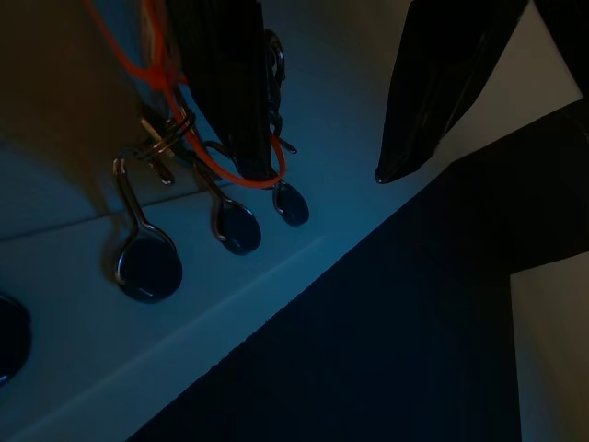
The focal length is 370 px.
Input: Assess if point [51, 126] is at a larger distance from the camera than point [235, 339].
Output: No
Input: Between point [235, 339] and point [145, 103], what's the distance? Use a full sentence.
Output: Taking depth into account, point [235, 339] and point [145, 103] are 8.6 centimetres apart.
Input: How much distance lies between point [51, 126] and point [185, 229], point to point? Use a full sentence.
Output: The Euclidean distance from point [51, 126] to point [185, 229] measures 4.7 centimetres.
